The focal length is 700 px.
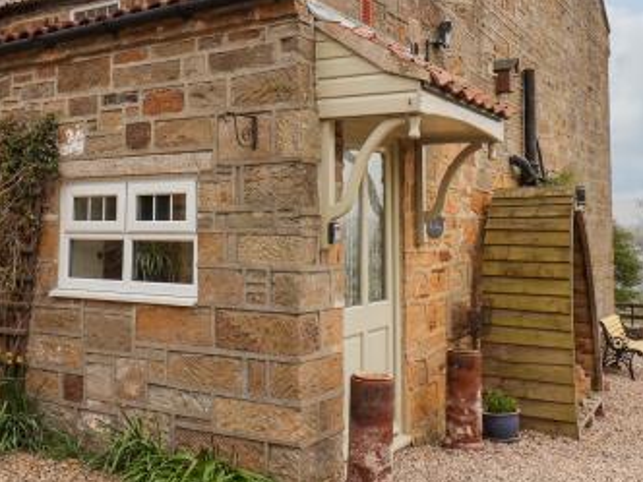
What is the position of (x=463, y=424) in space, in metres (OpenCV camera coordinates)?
(1.33, 1.71, 7.01)

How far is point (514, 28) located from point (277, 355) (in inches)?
263

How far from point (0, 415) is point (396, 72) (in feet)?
15.0

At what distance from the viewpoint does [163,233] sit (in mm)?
5605

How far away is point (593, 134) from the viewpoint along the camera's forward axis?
14414 millimetres

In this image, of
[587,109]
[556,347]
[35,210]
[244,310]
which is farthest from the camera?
[587,109]

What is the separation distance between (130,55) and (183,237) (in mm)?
1645

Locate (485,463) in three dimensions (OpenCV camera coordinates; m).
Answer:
(1.43, 1.93, 6.58)

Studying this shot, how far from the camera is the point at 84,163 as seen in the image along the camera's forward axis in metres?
6.01

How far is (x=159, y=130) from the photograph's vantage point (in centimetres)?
559

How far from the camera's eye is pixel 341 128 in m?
5.51

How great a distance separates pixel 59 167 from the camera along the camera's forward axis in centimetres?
617

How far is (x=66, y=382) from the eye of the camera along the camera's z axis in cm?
616

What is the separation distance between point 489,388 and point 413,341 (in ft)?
5.05

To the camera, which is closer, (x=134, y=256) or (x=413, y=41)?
(x=134, y=256)

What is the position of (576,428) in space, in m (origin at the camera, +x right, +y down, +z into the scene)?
(2.55, 1.86, 7.56)

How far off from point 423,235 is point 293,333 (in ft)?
7.91

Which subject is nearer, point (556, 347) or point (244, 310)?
point (244, 310)

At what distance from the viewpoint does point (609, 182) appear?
52.4ft

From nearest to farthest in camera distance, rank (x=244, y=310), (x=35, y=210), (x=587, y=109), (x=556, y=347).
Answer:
(x=244, y=310) → (x=35, y=210) → (x=556, y=347) → (x=587, y=109)

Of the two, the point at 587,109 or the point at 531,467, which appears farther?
the point at 587,109

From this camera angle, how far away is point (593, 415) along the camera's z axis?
8620 millimetres

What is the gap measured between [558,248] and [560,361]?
117cm
